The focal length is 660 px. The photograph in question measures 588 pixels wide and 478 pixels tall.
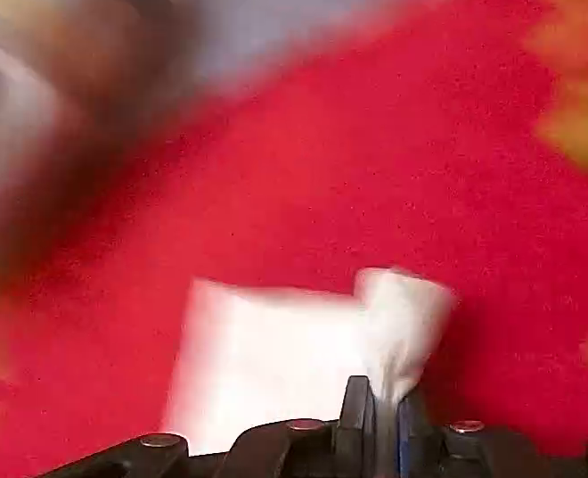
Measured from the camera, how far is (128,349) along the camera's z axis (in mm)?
297

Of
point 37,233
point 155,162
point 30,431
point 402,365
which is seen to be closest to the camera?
point 402,365

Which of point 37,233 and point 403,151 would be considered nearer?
point 403,151

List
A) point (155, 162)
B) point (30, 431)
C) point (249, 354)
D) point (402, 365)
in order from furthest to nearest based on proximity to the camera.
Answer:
1. point (155, 162)
2. point (30, 431)
3. point (249, 354)
4. point (402, 365)

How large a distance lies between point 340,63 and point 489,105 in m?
0.103

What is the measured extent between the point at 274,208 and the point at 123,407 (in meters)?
0.107

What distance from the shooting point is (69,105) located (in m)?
0.353

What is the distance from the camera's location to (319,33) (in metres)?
0.330

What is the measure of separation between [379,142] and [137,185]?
19.1 centimetres

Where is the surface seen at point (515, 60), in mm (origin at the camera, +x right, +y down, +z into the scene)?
(76, -63, 219)

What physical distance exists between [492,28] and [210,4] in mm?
181

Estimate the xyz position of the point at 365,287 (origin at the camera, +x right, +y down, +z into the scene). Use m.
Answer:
(0.022, 0.015, 0.209)

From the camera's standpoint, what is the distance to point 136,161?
16.30 inches

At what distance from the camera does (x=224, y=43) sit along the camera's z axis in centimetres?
36.4

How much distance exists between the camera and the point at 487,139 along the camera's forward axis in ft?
0.678

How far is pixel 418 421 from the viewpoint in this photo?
0.345 feet

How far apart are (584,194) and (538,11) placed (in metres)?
0.093

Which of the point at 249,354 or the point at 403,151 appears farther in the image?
the point at 403,151

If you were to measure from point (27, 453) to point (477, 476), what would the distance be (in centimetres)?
29.4

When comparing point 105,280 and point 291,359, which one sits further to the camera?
point 105,280

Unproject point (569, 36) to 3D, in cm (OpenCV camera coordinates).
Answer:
(9.2, -6.9, 20.5)

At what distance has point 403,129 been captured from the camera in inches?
9.51

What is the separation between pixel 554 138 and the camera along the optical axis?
0.187 metres
